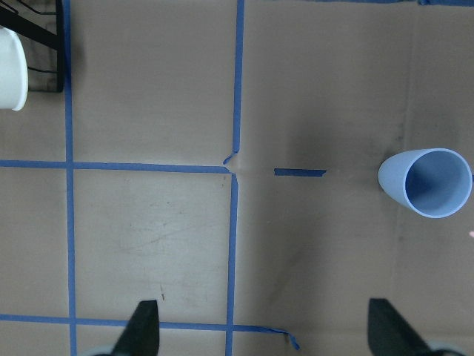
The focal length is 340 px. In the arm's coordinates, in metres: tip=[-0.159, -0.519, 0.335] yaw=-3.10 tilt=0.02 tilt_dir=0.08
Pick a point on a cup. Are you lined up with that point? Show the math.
Cup: pixel (430, 181)
Spot straight below the gripper: (252, 194)
Offset right in the image ≈ 0.235 m
Offset up in the image ≈ 0.022 m
Image right, in the arm's axes = (cos(yaw), sin(yaw)) = (cos(-3.10), sin(-3.10)) = (-0.999, -0.042)
Image up, in the arm's axes = (-sin(yaw), cos(yaw)) = (0.042, -0.999)
Move = offset right × image right + offset up × image up = 0.235 × (-0.999, -0.042) + 0.022 × (0.042, -0.999) = (-0.234, -0.032) m
Goal = tip + move = (-0.159, -0.519) + (-0.234, -0.032) = (-0.393, -0.551) m
Distance to move = √((-0.234)² + (-0.032)²) = 0.236 m
Lined up (within 0.02 m)? 0.236 ≥ 0.02, so no
